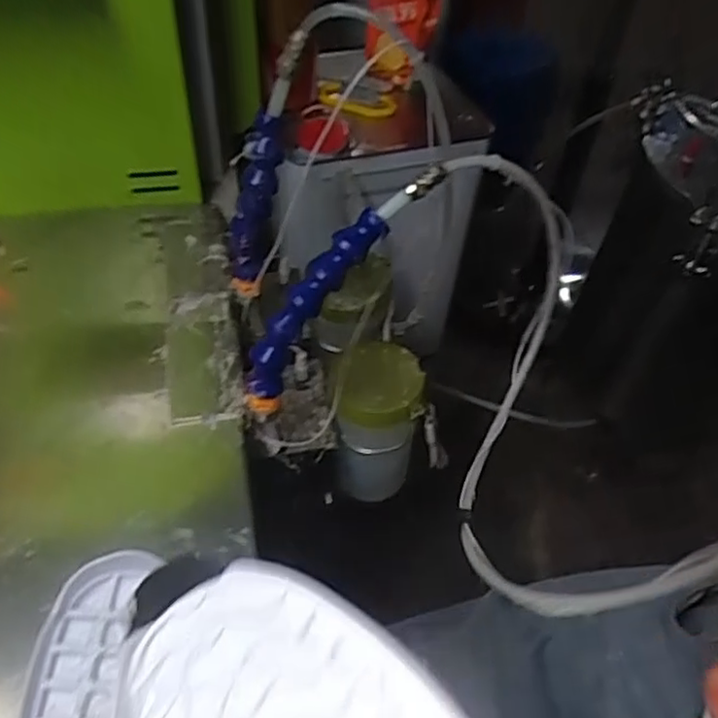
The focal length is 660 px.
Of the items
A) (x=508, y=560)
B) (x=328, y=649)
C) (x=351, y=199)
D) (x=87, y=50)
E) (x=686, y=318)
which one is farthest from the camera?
(x=508, y=560)

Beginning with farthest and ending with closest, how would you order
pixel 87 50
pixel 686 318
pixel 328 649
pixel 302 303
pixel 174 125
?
pixel 686 318, pixel 174 125, pixel 87 50, pixel 302 303, pixel 328 649

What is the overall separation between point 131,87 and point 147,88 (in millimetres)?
11

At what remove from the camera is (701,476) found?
1.202 meters

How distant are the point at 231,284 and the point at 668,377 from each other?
0.853 m

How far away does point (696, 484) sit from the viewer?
3.927ft

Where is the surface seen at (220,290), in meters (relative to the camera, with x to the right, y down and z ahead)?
(-0.106, -0.052, 0.504)

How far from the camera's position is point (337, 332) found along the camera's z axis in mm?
573

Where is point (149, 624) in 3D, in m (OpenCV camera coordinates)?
(-0.071, 0.090, 0.225)

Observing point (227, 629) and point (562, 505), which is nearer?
point (227, 629)

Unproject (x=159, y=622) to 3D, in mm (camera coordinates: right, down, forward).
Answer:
(-68, 90, 226)

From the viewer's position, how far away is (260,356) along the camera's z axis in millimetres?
410

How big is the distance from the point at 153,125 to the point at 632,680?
0.512 metres

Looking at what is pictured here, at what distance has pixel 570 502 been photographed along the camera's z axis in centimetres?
120.1

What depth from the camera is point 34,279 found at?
1.840 ft

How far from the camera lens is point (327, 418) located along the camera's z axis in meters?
0.502

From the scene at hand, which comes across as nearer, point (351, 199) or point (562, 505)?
point (351, 199)

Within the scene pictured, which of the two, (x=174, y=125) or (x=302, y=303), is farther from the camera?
(x=174, y=125)

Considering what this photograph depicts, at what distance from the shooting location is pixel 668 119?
0.948 m

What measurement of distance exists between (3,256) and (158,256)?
125mm

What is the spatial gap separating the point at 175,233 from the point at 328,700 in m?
0.419

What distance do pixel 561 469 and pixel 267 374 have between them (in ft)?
3.055

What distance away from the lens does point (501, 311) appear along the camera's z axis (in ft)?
4.705
